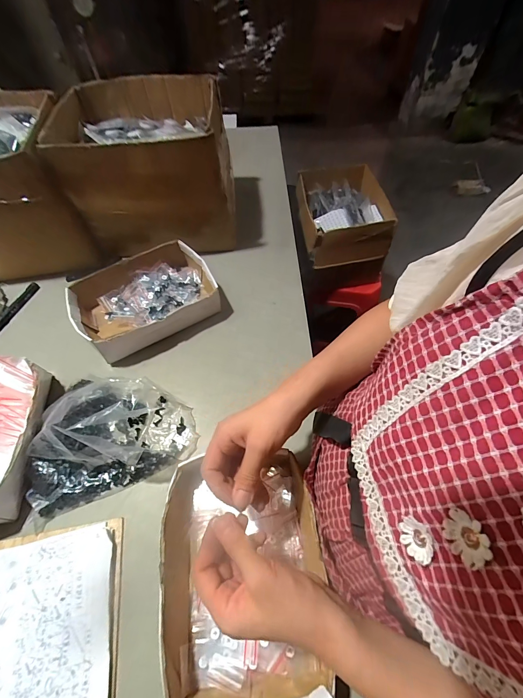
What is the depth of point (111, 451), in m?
0.37
